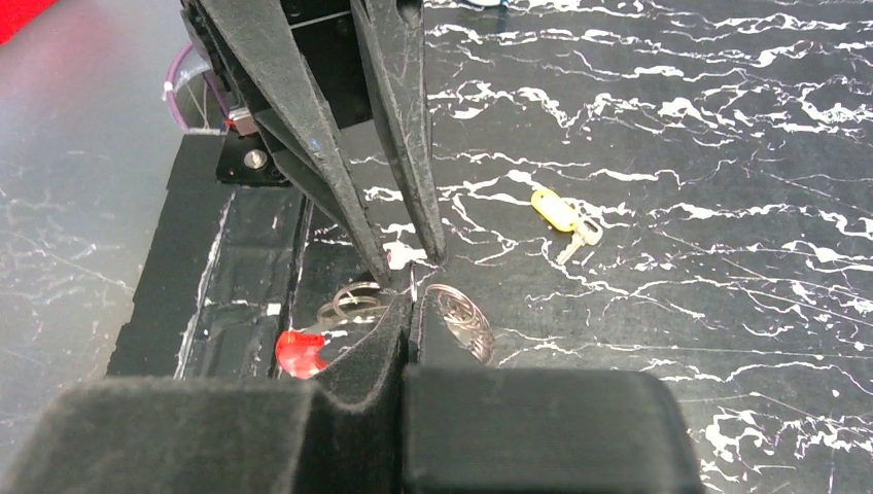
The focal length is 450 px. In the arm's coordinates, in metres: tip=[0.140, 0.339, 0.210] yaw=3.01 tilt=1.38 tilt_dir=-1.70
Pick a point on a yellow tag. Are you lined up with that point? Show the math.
Yellow tag: pixel (553, 208)
Where the gripper would land if it went straight down: (418, 408)
Error right in the picture ≈ 0.115 m
Error up in the picture ≈ 0.165 m
Picture right, in the arm's axes = (cos(yaw), sin(yaw)) = (cos(3.01), sin(3.01)) = (-0.991, 0.131)
Picture up, in the arm's axes = (-sin(yaw), cos(yaw)) = (-0.131, -0.991)
Move = error right × picture right + error up × picture up = 0.115 × (-0.991, 0.131) + 0.165 × (-0.131, -0.991) = (-0.136, -0.148) m
Target = tip + move = (0.140, 0.339) + (-0.136, -0.148) = (0.004, 0.191) m
Length of the move = √((-0.136)² + (-0.148)²) = 0.201 m
Lined up (within 0.02 m)? 0.201 ≥ 0.02, so no
